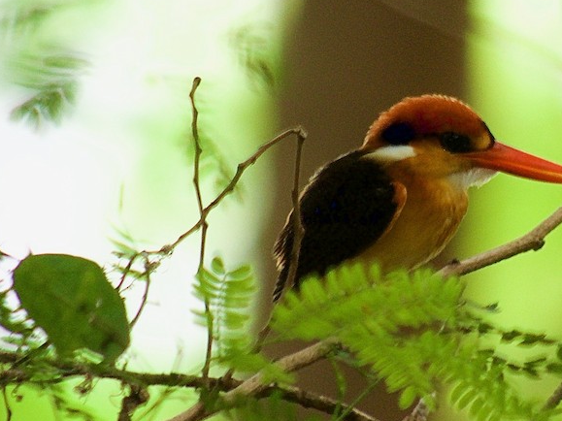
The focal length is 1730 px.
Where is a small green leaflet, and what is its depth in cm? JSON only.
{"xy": [72, 304], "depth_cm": 44.8}
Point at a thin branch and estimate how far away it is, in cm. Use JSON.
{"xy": [227, 188], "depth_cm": 46.8}
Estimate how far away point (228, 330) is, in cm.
46.1
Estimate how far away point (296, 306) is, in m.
0.46
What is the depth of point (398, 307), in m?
0.47
